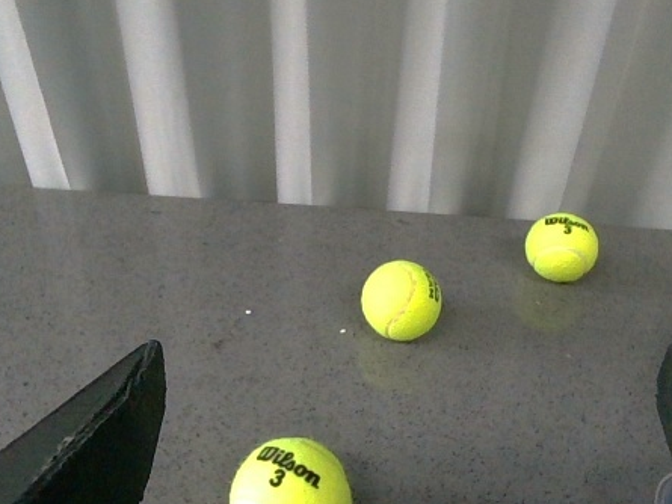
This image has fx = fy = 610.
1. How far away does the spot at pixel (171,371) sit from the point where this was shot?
around 0.473 m
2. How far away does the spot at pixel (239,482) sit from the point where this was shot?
around 0.331 m
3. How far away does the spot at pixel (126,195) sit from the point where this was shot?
around 0.722 m
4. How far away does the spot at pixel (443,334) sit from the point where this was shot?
around 0.526 m
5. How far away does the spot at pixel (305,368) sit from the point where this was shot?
around 0.482 m
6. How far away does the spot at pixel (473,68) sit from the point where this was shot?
around 0.614 m
